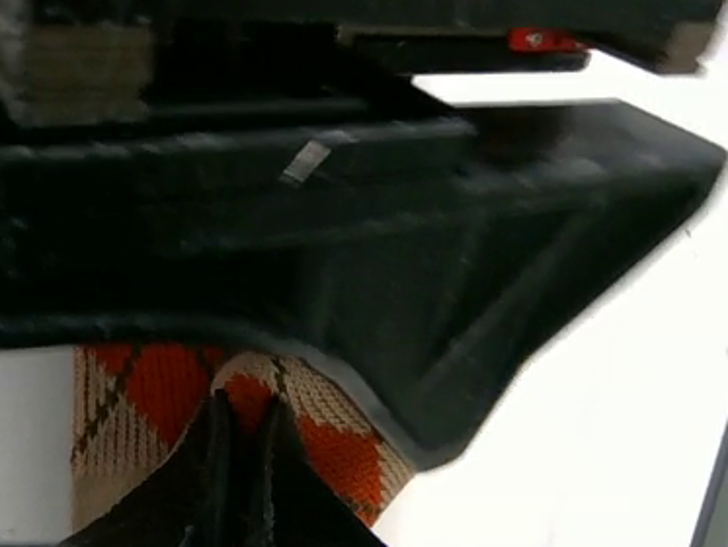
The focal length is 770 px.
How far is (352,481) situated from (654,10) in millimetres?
94

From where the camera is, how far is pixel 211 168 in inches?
2.47

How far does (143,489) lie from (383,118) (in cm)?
5.6

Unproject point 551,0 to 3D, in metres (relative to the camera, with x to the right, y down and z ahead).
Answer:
(0.019, -0.027, 0.081)

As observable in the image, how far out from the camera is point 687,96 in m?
0.272

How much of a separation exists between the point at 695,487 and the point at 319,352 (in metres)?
0.206

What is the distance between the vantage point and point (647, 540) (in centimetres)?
23.9

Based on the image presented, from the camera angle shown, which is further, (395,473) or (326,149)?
(395,473)

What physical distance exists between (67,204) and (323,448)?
0.315 ft

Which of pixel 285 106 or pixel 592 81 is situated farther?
pixel 592 81

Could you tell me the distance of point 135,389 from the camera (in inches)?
5.96

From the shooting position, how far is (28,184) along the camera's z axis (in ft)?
0.174

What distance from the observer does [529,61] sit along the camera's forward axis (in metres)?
0.109

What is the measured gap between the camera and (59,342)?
0.062 metres

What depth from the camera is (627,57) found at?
102mm

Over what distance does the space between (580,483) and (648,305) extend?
0.204 ft

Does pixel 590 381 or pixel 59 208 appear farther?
pixel 590 381

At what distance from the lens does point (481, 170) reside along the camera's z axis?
0.085 m

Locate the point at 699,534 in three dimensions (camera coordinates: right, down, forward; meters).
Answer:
(0.108, 0.085, 0.252)

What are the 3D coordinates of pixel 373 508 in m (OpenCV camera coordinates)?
(0.002, 0.047, 0.149)

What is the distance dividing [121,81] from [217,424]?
8.2cm

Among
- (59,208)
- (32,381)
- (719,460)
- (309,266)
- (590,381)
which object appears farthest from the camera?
(719,460)

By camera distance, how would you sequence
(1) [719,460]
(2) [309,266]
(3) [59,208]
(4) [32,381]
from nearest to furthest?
(3) [59,208] < (2) [309,266] < (4) [32,381] < (1) [719,460]
